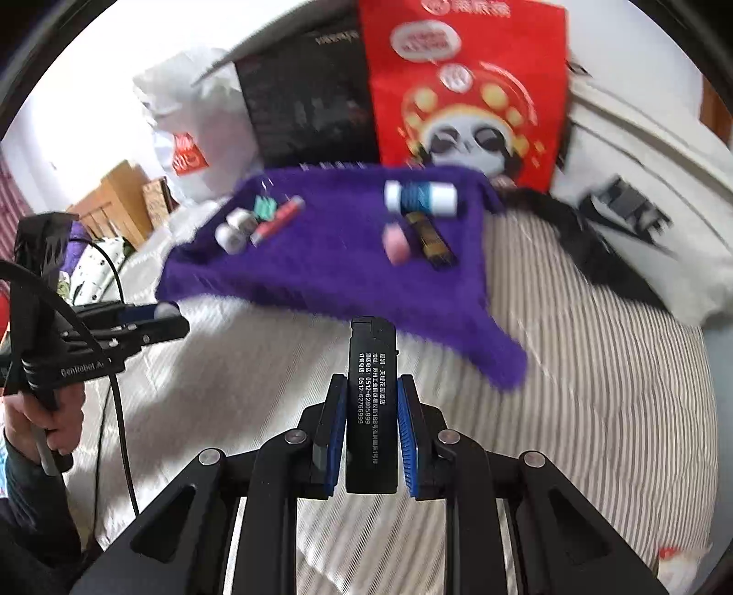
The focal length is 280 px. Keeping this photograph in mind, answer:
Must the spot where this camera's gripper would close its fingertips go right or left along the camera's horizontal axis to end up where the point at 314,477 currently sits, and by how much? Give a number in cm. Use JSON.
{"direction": "left", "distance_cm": 1.7}

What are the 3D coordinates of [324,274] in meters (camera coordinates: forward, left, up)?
(0.264, 0.046, 0.034)

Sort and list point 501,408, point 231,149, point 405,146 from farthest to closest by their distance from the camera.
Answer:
point 231,149 → point 405,146 → point 501,408

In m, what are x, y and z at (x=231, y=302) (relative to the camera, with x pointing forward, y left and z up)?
(0.266, 0.146, 0.008)

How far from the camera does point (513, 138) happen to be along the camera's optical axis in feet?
0.829

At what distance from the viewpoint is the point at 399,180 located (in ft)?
1.046

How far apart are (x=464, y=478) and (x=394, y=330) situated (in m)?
0.077

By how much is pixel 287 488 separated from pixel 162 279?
34.1cm

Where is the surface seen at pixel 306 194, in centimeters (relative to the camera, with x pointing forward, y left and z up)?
(36.1, 9.2, 16.2)

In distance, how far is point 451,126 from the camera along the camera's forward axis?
26.9 cm

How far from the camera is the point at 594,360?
0.177m

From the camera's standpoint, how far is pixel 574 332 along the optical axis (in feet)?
0.643

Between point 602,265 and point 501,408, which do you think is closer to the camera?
point 501,408

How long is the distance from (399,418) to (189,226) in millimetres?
475

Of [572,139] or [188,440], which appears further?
[572,139]

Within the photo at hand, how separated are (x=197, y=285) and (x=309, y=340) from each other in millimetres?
157

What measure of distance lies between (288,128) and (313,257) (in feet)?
0.786

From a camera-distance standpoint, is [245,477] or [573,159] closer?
[245,477]

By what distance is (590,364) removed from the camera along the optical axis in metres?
0.177

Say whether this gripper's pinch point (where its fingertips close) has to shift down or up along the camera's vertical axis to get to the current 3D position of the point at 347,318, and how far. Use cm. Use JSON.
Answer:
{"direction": "up", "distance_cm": 3.0}

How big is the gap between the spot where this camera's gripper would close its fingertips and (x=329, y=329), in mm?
109

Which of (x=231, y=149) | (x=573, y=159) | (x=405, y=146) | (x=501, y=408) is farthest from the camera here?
(x=231, y=149)

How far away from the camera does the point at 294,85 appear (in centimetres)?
28.6

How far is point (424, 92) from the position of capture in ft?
0.810

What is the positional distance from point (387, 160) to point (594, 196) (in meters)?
0.268

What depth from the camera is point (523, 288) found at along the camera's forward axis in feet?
0.759

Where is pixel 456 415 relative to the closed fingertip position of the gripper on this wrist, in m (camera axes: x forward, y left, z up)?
(0.045, -0.055, -0.034)
